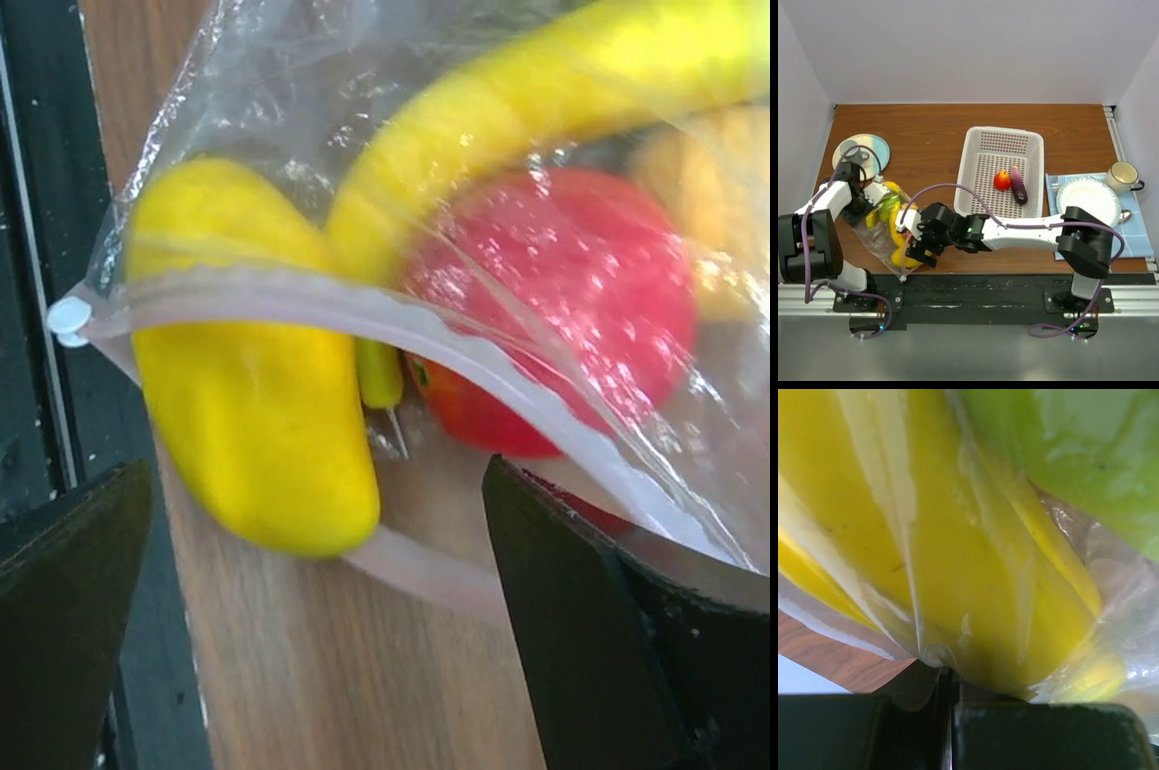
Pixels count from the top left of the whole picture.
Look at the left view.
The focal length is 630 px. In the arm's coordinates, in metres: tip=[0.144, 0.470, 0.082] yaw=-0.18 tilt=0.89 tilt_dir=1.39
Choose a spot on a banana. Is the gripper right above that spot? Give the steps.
Banana: pixel (551, 97)
Where the gripper would land: (317, 461)
Error right in the image ≈ 0.067 m
Error up in the image ≈ 0.104 m
Image right, in the arm's axes = (cos(yaw), sin(yaw)) = (cos(-0.18), sin(-0.18)) = (0.984, -0.179)
Image up, in the arm's axes = (-sin(yaw), cos(yaw)) = (0.179, 0.984)
Move = error right × image right + error up × image up = 0.067 × (0.984, -0.179) + 0.104 × (0.179, 0.984) = (0.085, 0.090) m
New position = tip + move = (0.144, 0.470) + (0.085, 0.090) = (0.229, 0.560) m
Distance to move = √(0.085² + 0.090²) = 0.124 m
Lined up (within 0.02 m)? 0.124 ≥ 0.02, so no
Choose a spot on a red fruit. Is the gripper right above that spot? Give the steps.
Red fruit: pixel (551, 306)
Where the gripper would land: (317, 461)
Error right in the image ≈ 0.063 m
Error up in the image ≈ 0.042 m
Image right, in the arm's axes = (cos(yaw), sin(yaw)) = (cos(-0.18), sin(-0.18)) = (0.984, -0.179)
Image up, in the arm's axes = (-sin(yaw), cos(yaw)) = (0.179, 0.984)
Move = error right × image right + error up × image up = 0.063 × (0.984, -0.179) + 0.042 × (0.179, 0.984) = (0.070, 0.030) m
New position = tip + move = (0.144, 0.470) + (0.070, 0.030) = (0.214, 0.500) m
Distance to move = √(0.070² + 0.030²) = 0.076 m
Lined up (within 0.02 m)? 0.076 ≥ 0.02, so no
